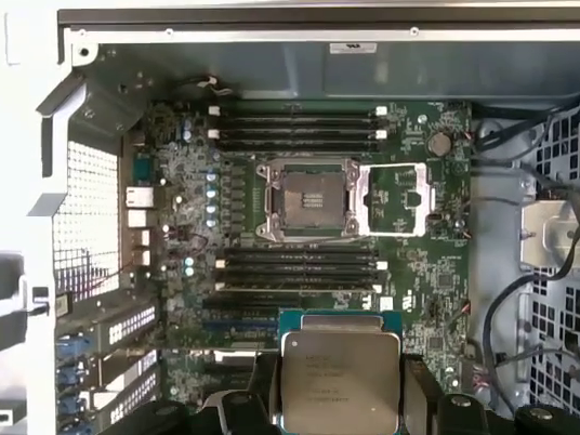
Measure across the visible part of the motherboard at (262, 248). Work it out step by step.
Real size ≈ 29.0 cm
Edges: (152, 252), (467, 242)
Apparent size = √((467 - 152)² + (252 - 242)²) = 315 px
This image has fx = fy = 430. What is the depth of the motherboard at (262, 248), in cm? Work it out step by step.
Depth = focal length × real size / apparent size = 430 × 29.0 / 315 = 39.6 cm
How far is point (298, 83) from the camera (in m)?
0.351
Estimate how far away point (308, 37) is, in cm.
24.2
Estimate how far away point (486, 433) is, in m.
0.093
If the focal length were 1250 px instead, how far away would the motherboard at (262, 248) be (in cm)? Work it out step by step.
Depth = focal length × real size / apparent size = 1250 × 29.0 / 315 = 115.1 cm
